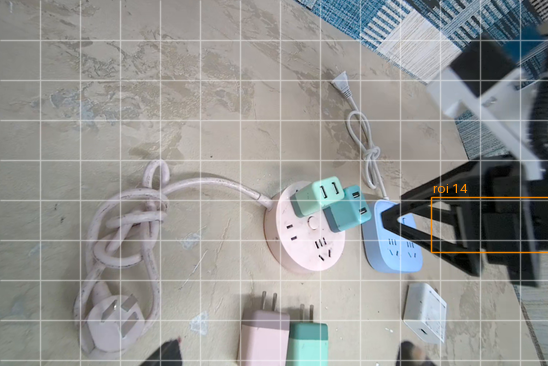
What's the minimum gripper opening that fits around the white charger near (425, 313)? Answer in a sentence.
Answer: The white charger near (425, 313) has a width of 6.3 cm.
